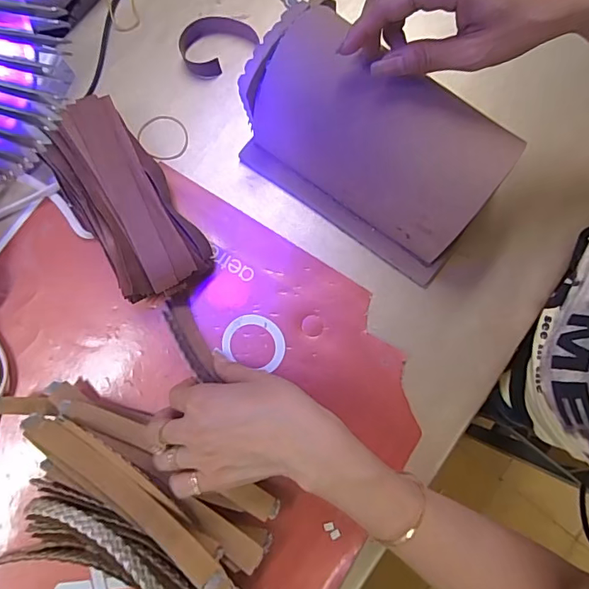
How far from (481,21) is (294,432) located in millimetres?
278

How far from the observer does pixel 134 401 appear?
40.5 cm

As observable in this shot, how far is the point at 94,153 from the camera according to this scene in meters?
0.388

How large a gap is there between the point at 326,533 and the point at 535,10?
0.393 m

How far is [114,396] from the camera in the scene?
40.6 cm

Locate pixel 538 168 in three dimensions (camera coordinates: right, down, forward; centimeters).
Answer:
(23.3, -12.1, 43.7)

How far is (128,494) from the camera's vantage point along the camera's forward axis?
0.375m

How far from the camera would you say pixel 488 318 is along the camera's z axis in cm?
40.7

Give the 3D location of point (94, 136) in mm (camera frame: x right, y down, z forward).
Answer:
(-173, -136, 391)

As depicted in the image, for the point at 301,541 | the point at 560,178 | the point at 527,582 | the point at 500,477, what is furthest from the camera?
the point at 500,477

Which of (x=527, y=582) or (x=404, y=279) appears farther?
(x=404, y=279)

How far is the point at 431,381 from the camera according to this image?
0.402m

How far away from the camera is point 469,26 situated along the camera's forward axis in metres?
0.272

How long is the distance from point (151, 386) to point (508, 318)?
1.033 feet

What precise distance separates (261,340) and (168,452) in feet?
0.387

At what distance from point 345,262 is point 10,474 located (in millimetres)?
332

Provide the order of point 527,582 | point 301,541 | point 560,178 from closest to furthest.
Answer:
point 527,582, point 301,541, point 560,178

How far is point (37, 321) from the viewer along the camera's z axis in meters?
0.413

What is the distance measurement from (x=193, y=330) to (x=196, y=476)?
0.119m

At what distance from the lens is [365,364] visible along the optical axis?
0.404 meters

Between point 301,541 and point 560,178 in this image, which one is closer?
point 301,541

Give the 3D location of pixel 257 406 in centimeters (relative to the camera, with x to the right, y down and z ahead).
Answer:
(-2.5, 7.6, 32.2)

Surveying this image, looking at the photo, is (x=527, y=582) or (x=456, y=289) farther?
(x=456, y=289)
